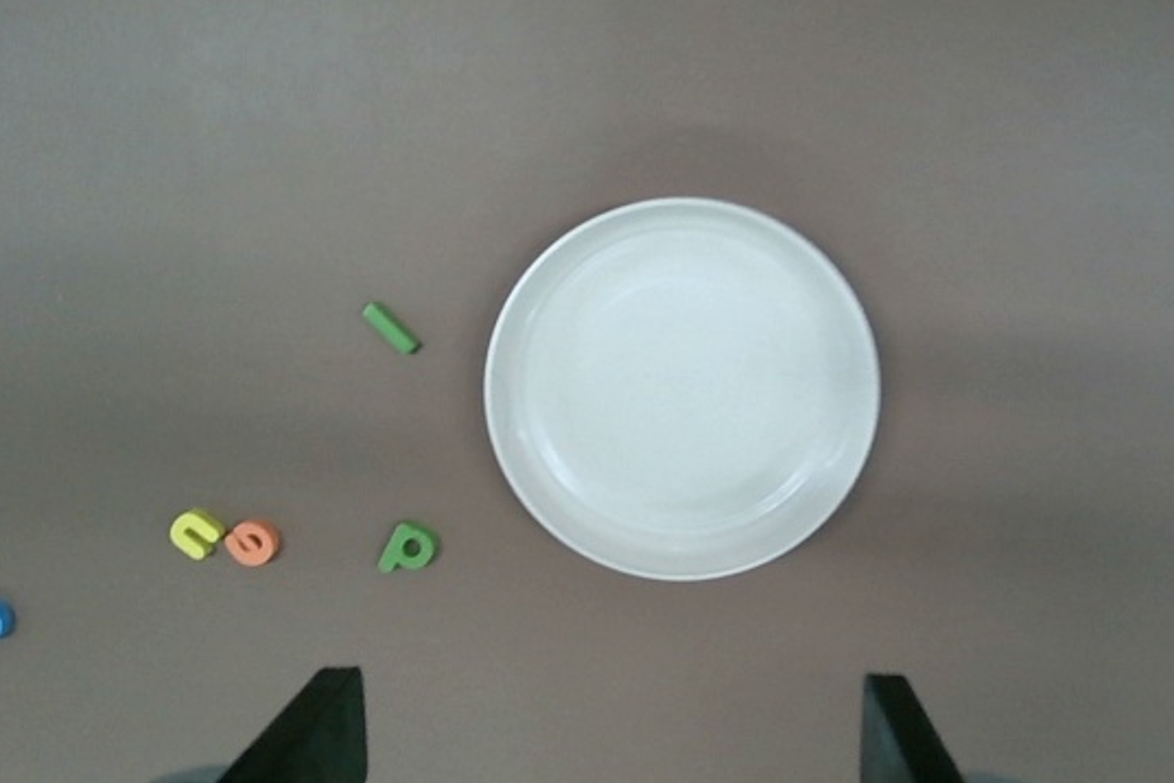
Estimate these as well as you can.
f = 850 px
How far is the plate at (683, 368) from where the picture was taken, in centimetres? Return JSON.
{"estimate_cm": 44.6}
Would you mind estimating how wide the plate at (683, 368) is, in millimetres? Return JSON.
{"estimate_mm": 197}
